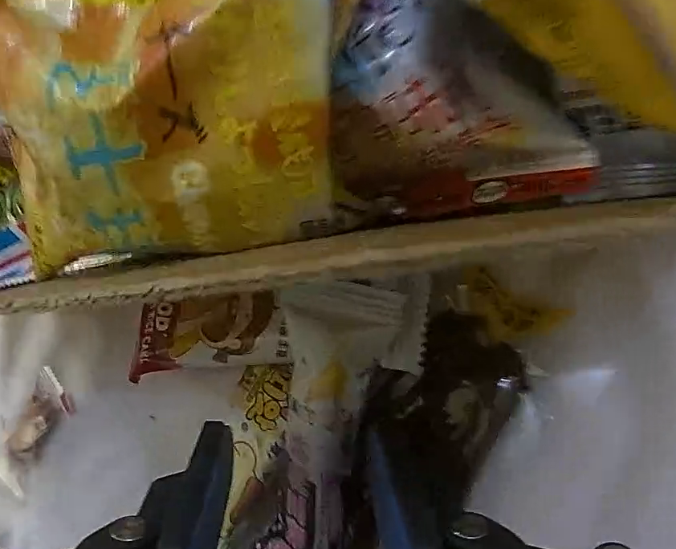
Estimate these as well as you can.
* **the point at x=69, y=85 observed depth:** 7.7 cm
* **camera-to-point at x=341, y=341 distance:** 12.5 cm
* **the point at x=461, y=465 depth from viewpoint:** 11.8 cm
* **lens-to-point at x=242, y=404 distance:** 14.9 cm
